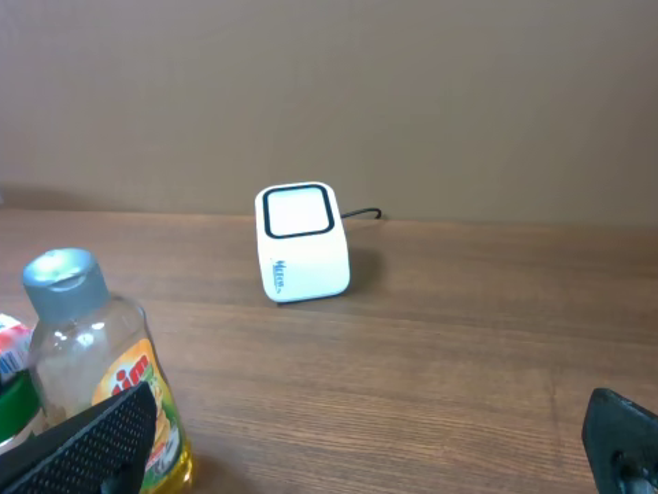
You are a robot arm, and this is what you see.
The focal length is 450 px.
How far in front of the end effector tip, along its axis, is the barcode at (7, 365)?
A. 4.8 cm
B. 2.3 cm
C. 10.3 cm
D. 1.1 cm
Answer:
C
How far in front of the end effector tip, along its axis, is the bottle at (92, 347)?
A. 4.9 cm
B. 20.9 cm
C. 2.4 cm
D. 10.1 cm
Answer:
D
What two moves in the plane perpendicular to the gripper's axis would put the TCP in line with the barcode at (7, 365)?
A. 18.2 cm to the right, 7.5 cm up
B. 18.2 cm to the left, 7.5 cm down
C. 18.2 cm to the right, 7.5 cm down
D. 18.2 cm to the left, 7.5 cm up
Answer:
B
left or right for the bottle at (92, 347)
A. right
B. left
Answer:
B
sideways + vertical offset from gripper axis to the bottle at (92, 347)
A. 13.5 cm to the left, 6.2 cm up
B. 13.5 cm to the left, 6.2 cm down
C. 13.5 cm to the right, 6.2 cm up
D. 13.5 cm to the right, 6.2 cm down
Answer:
B
